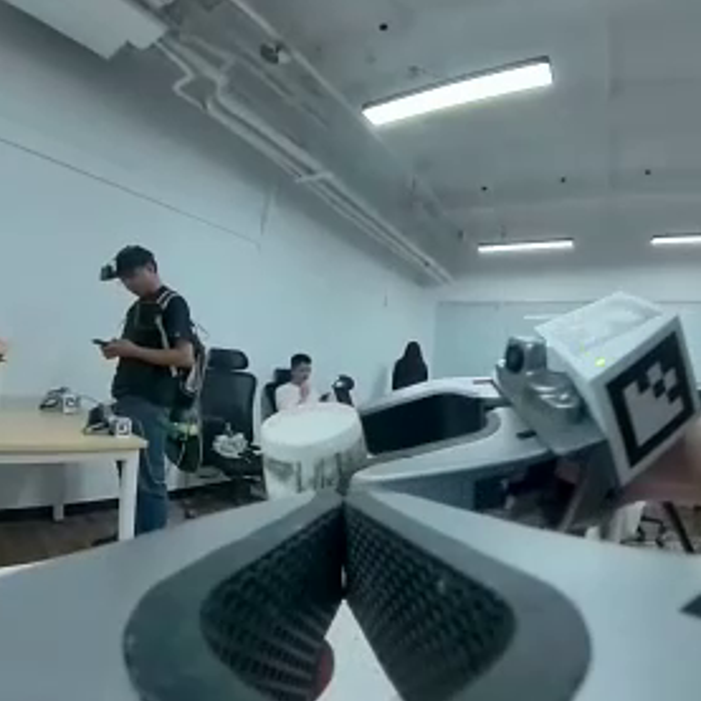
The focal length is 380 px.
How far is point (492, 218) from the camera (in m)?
5.60
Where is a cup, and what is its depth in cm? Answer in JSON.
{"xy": [310, 446], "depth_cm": 17.8}
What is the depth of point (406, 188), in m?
5.12
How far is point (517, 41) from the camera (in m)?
2.57
